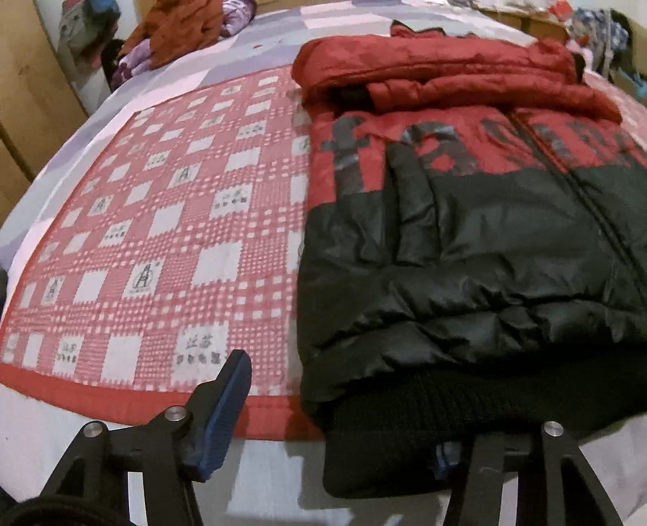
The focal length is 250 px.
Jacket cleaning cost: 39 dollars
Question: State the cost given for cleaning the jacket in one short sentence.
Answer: The cost given for cleaning the jacket is 39 dollars.

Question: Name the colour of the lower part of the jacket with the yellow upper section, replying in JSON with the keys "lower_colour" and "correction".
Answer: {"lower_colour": "black", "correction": "The upper section of the jacket is red, not yellow."}

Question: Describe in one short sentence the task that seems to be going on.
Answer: A jacket on a bed seems to be being folded with a pair of grippers.

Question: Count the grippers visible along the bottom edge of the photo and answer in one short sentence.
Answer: There are two grippers along the bottom edge.

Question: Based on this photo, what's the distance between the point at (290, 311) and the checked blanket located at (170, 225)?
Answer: About 14.5 cm

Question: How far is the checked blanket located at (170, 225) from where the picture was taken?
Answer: About 20.7 cm

